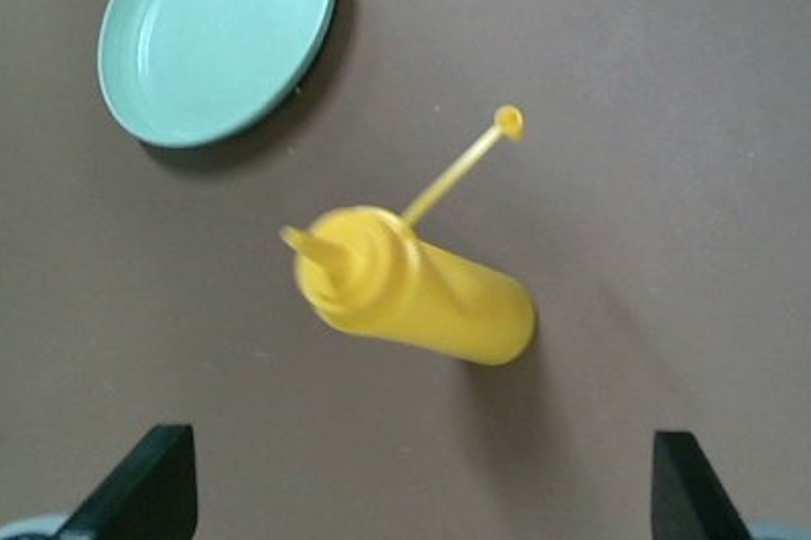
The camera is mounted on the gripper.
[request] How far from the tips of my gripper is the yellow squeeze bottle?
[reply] 11.5 centimetres
